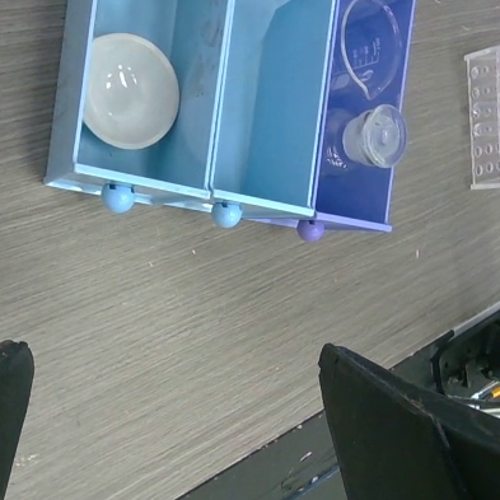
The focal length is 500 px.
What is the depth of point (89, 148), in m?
0.303
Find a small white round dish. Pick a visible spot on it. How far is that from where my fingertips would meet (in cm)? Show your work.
Where the fingertips would meet: pixel (174, 350), depth: about 14.9 cm
Small white round dish: pixel (131, 94), depth: about 29.6 cm
Forward = object depth - fingertip depth = 29.6 - 14.9 = 14.7 cm
Right of the fingertips: about -2.9 cm
Down from the fingertips: about -13.4 cm
Total distance = sqrt(forward^2 + right^2 + down^2) = sqrt(14.7^2 + (-2.9)^2 + (-13.4)^2) = 20.1 cm
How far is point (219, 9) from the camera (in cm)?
27.7
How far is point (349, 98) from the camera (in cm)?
33.8
